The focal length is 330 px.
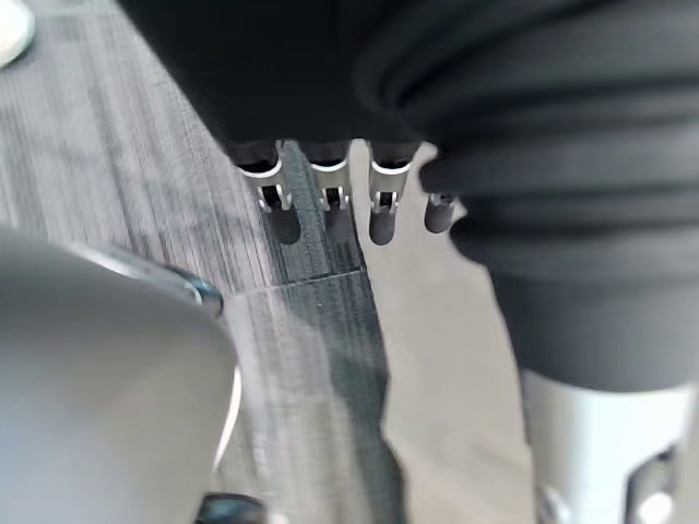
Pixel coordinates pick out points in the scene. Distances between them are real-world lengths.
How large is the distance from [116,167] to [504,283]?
2.121 feet

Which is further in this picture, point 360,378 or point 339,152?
point 360,378

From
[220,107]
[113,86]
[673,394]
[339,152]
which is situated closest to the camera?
[673,394]

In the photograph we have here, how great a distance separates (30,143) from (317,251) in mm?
466

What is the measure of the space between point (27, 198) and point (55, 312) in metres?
0.493

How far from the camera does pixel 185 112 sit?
0.553 m

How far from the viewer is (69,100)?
0.519 metres

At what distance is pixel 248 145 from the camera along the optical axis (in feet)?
0.330

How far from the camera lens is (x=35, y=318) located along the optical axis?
0.159 meters

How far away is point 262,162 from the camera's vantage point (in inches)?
4.70

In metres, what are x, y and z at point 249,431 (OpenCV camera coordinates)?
(-0.187, 0.273, 0.567)

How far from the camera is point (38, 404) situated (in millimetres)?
147

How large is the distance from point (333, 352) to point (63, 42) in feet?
2.204

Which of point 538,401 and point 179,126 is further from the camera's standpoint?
point 179,126

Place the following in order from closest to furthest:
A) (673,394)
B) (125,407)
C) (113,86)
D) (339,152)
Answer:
1. (673,394)
2. (339,152)
3. (125,407)
4. (113,86)

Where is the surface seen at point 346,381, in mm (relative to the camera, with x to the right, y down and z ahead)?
(-22, 200, 603)

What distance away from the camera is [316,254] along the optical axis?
0.597 m

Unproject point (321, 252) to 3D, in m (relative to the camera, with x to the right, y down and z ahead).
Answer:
(-0.067, -0.035, 0.599)

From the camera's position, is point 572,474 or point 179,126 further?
point 179,126

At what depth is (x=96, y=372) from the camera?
0.166 m

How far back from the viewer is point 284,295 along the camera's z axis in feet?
1.912

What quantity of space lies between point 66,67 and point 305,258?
1.581 ft

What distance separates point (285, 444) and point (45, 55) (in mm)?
748
